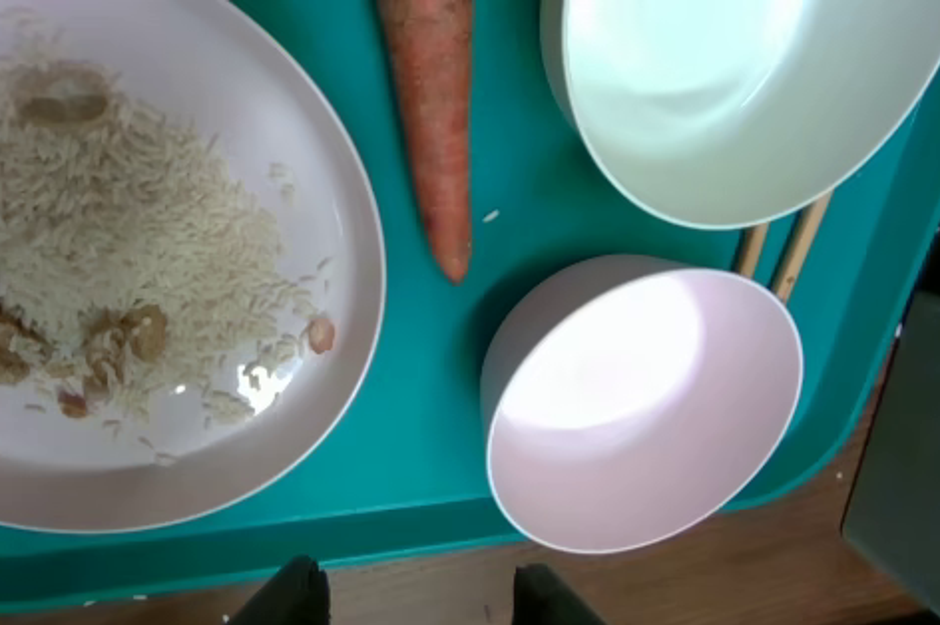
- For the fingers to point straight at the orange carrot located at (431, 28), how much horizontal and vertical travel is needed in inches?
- 0.1 inches right; 3.0 inches up.
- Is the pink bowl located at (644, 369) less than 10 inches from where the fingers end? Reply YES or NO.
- YES.
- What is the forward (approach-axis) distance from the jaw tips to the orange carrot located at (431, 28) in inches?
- 4.9 inches.
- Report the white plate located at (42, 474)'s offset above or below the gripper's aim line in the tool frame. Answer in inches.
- 2.6 inches down.
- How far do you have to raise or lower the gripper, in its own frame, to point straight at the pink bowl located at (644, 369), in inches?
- 2.0 inches down.
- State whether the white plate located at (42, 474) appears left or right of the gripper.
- Left.
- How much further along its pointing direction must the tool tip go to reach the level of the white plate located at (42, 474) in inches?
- 4.7 inches.
